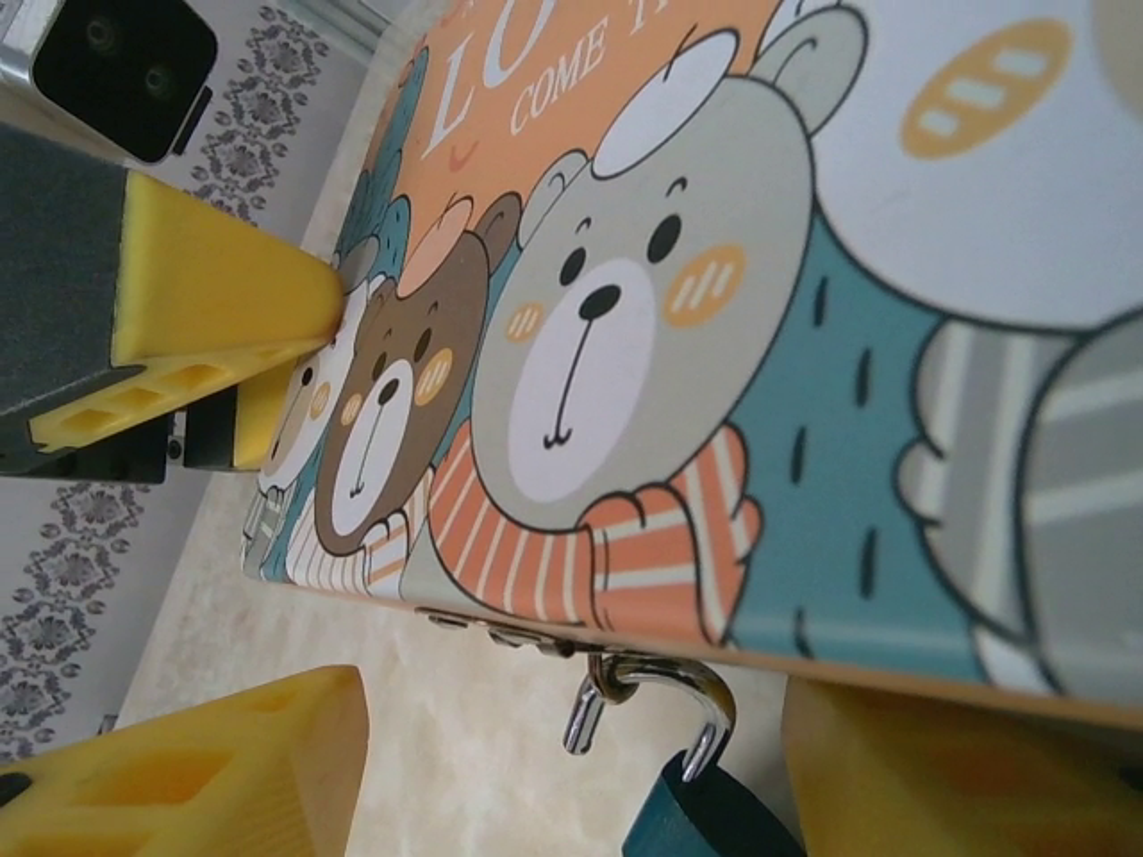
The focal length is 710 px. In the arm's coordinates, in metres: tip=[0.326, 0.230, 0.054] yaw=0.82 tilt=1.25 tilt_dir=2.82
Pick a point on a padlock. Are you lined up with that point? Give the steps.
Padlock: pixel (706, 825)
Going straight down, the gripper lands at: (699, 724)
Gap right in the image ~ -0.001 m
Gap up in the image ~ -0.013 m
Image right, in the arm's axes = (cos(yaw), sin(yaw)) = (cos(0.82), sin(0.82)) = (0.682, 0.731)
Image up, in the arm's axes = (-sin(yaw), cos(yaw)) = (-0.731, 0.682)
Move = gap right * image right + gap up * image up = -0.001 * (0.682, 0.731) + (-0.013) * (-0.731, 0.682) = (0.009, -0.010) m
Goal = tip + move = (0.326, 0.230) + (0.009, -0.010) = (0.335, 0.220) m
Length of the move = sqrt(0.009**2 + (-0.010)**2) = 0.013 m
Lined up (within 0.02 m)? 0.013 < 0.02, so yes
